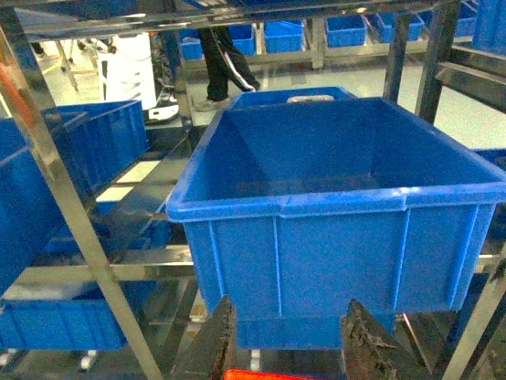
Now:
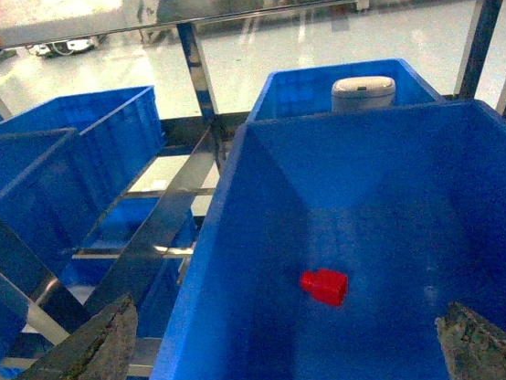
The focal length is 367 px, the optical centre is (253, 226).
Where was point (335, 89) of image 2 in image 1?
[289, 101]
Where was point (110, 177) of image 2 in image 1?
[107, 164]
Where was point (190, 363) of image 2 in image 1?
[193, 195]
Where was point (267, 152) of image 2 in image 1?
[237, 131]
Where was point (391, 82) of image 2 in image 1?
[331, 97]
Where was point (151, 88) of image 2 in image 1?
[140, 101]
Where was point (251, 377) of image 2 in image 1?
hidden
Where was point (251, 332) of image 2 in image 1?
hidden
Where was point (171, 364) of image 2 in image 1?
[183, 186]
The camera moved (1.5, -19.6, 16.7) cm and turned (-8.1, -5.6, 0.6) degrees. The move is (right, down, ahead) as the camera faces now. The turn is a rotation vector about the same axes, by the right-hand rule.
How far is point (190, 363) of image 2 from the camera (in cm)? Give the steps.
Same point in image 1: (193, 195)
Lens distortion: small
Corrected for the turn = (193, 195) rotated by (8.1, 5.6, -0.6) degrees = (228, 143)
Shift in y = 143 - 363 = -220 px
Pixels from centre = 143 - 226 = -83 px
Depth = (focal length * move down - pixels from centre * move ahead) / shift = (367 * (-19.6) - (-83) * 16.7) / (-220) = (-7193.2 - (-1386.1)) / (-220) = -5807.1 / (-220) = 26.4 cm
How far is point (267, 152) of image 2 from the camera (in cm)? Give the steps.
Same point in image 1: (237, 131)
Lens distortion: small
Corrected for the turn = (237, 131) rotated by (8.1, 5.6, -0.6) degrees = (272, 73)
Shift in y = 73 - 152 = -79 px
Pixels from centre = 73 - 226 = -153 px
Depth = (focal length * move down - pixels from centre * move ahead) / shift = (367 * (-19.6) - (-153) * 16.7) / (-79) = (-7193.2 - (-2555.1)) / (-79) = -4638.1 / (-79) = 58.7 cm
